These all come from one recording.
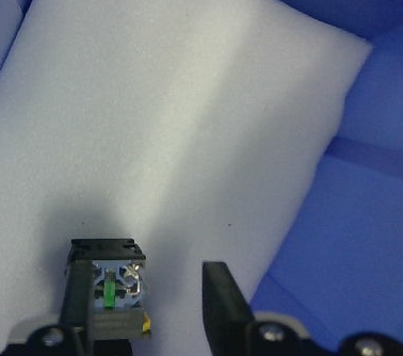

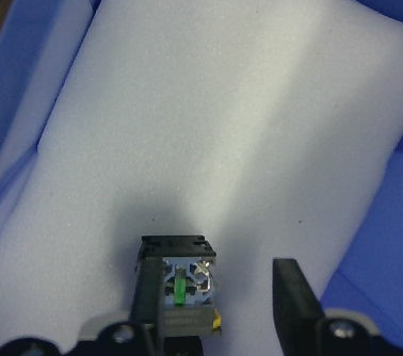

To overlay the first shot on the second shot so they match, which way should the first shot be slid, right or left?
Right
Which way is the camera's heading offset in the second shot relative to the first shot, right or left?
Left
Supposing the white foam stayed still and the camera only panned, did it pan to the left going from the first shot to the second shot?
Yes
